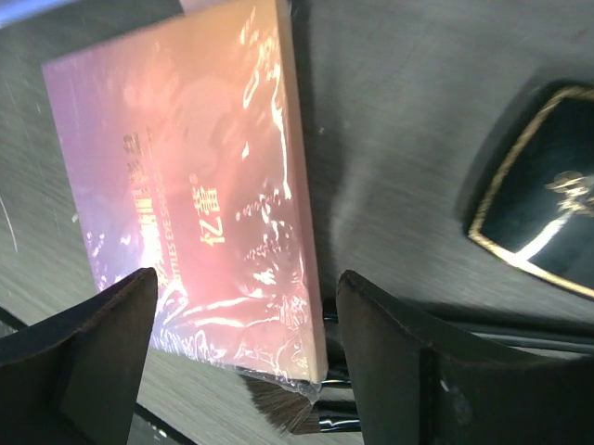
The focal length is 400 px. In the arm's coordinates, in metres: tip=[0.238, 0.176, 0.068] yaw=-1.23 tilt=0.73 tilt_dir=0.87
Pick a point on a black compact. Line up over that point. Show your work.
Black compact: at (561, 209)
Going straight down, the gripper lands at: (276, 250)
Gap right in the image ≈ 0.104 m
Gap up in the image ≈ 0.026 m
Image right, in the arm's axes = (cos(yaw), sin(yaw)) = (cos(-1.23), sin(-1.23)) = (0.334, -0.942)
Image up, in the arm's axes = (-sin(yaw), cos(yaw)) = (0.942, 0.334)
Move = gap right × image right + gap up × image up = 0.104 × (0.334, -0.942) + 0.026 × (0.942, 0.334) = (0.059, -0.089) m
Target = tip + move = (0.238, 0.176) + (0.059, -0.089) = (0.297, 0.087) m
Length of the move = √(0.059² + (-0.089)²) = 0.107 m
Already lined up (within 0.02 m)? 0.107 ≥ 0.02, so no
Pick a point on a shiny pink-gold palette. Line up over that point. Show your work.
Shiny pink-gold palette: at (174, 99)
Going straight down, the gripper lands at: (276, 250)
Gap right in the image ≈ -0.051 m
Gap up in the image ≈ 0.066 m
Image right, in the arm's axes = (cos(yaw), sin(yaw)) = (cos(-1.23), sin(-1.23)) = (0.334, -0.942)
Image up, in the arm's axes = (-sin(yaw), cos(yaw)) = (0.942, 0.334)
Move = gap right × image right + gap up × image up = -0.051 × (0.334, -0.942) + 0.066 × (0.942, 0.334) = (0.045, 0.070) m
Target = tip + move = (0.238, 0.176) + (0.045, 0.070) = (0.283, 0.246) m
Length of the move = √(0.045² + 0.070²) = 0.083 m
Already lined up (within 0.02 m)? 0.083 ≥ 0.02, so no
